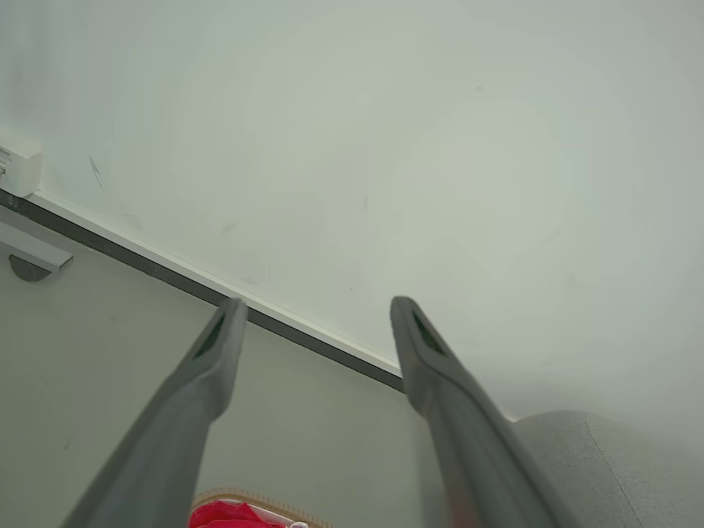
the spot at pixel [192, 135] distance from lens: 57.6 centimetres.
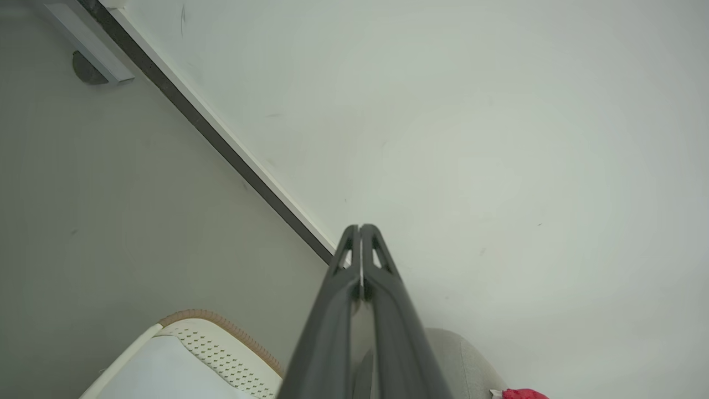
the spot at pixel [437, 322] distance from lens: 94.8 centimetres.
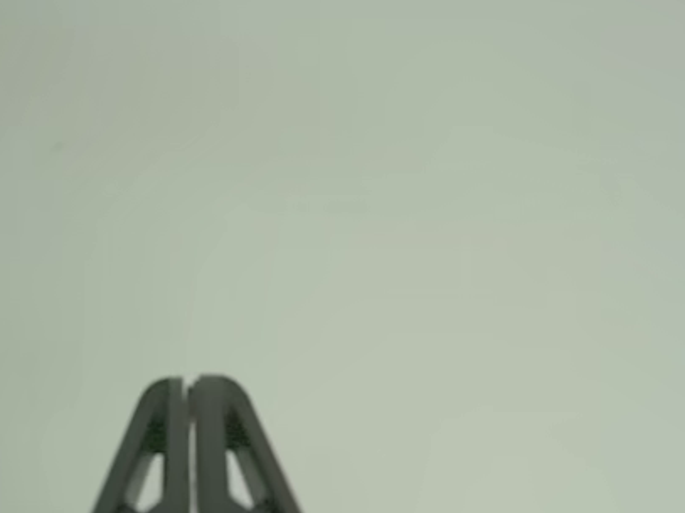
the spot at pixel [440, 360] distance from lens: 72.5 centimetres.
